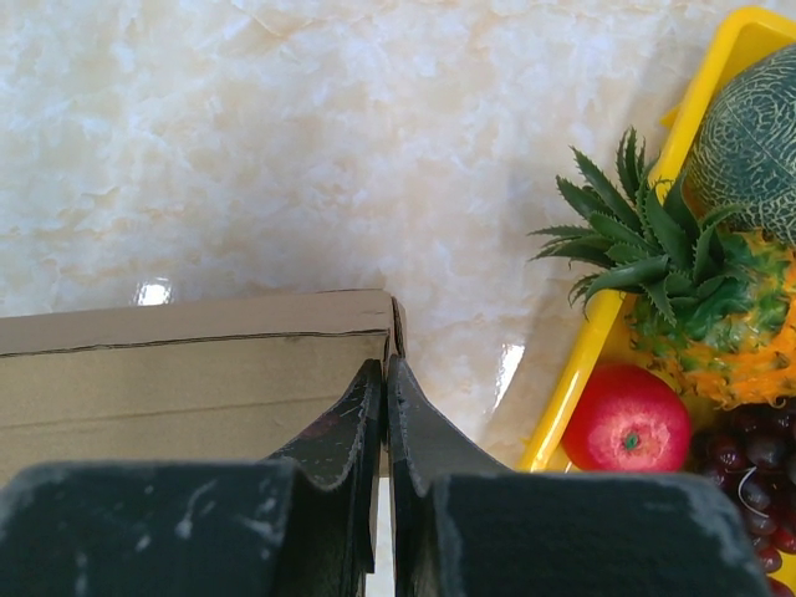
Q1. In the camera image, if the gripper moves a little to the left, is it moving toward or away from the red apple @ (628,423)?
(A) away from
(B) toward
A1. (A)

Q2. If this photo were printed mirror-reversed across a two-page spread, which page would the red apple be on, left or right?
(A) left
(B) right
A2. (A)

